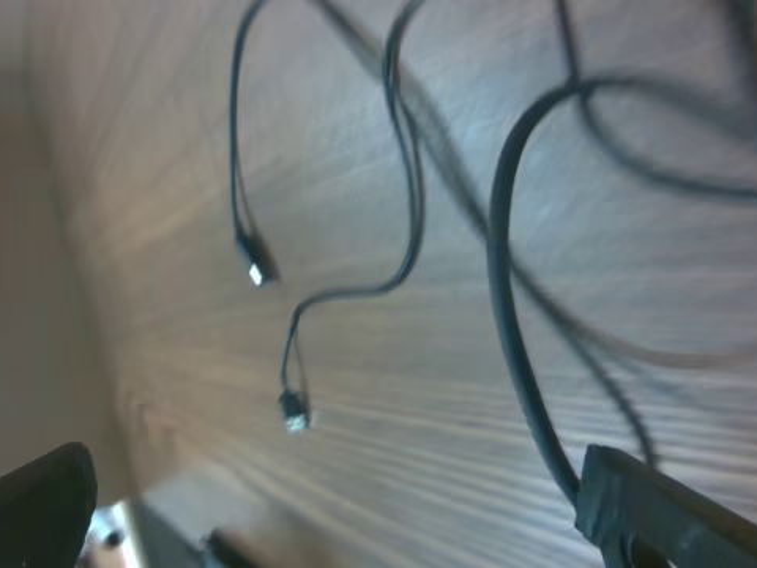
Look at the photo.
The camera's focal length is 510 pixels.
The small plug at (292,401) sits 0.281m from the gripper's fingertips.
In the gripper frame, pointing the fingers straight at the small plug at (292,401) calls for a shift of 0.039m to the left and 0.159m down.
